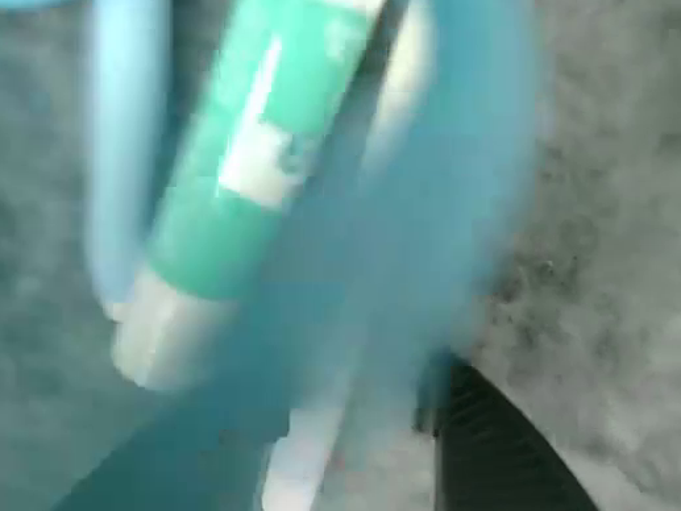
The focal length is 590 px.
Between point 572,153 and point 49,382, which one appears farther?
point 49,382

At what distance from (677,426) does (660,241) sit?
4.9cm

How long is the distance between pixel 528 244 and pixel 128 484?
77 millimetres

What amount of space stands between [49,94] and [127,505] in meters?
0.07

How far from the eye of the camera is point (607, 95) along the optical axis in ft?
0.31

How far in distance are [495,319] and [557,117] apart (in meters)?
0.04

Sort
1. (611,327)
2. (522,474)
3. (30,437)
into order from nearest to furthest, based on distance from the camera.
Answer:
(522,474) < (611,327) < (30,437)

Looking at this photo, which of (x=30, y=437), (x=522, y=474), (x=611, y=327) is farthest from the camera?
(x=30, y=437)

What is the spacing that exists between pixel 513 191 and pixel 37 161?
8.3 centimetres

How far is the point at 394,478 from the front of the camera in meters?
0.14

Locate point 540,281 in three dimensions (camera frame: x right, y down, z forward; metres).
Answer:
(0.038, 0.005, 0.112)

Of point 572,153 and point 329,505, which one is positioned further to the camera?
point 329,505

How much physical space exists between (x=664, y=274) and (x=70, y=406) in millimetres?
128

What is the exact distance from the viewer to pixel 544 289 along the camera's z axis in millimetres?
113

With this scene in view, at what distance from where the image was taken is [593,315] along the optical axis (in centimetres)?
11.6

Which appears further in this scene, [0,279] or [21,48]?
[0,279]

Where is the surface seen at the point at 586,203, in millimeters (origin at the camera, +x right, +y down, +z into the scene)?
(43, -9, 104)

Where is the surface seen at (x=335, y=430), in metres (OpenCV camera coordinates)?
(-0.001, 0.038, 0.131)

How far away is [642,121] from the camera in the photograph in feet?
0.31

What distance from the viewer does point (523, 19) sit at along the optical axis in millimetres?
88

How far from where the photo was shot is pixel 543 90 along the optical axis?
9.3cm

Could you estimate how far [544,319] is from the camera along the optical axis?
4.60 inches

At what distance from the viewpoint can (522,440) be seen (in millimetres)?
97
